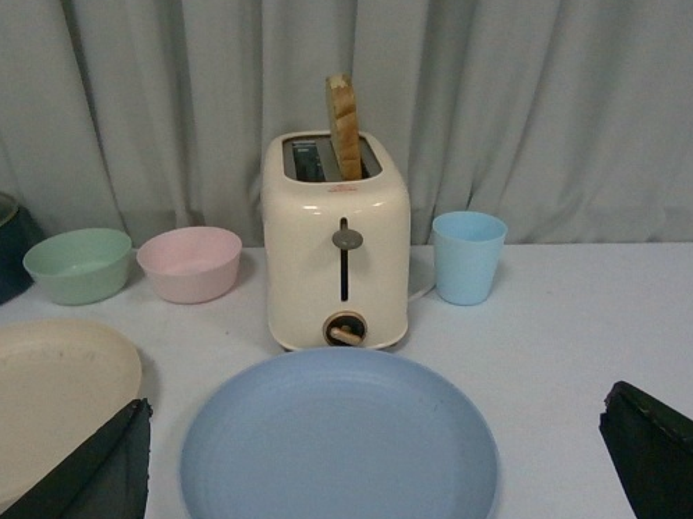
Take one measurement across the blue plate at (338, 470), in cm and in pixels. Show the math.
Physical size ≈ 22.0 cm
Opposite edges: (180, 474), (498, 474)
Size in the image = 498 − 180 = 318 px
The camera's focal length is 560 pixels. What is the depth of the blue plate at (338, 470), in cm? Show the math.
Distance = focal length × physical size ÷ size in the image = 560 × 22.0 ÷ 318 = 38.7 cm
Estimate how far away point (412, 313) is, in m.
0.592
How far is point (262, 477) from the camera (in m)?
0.402
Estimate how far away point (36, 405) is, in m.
0.475
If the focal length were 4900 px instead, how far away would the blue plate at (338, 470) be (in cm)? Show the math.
Distance = focal length × physical size ÷ size in the image = 4900 × 22.0 ÷ 318 = 339.0 cm
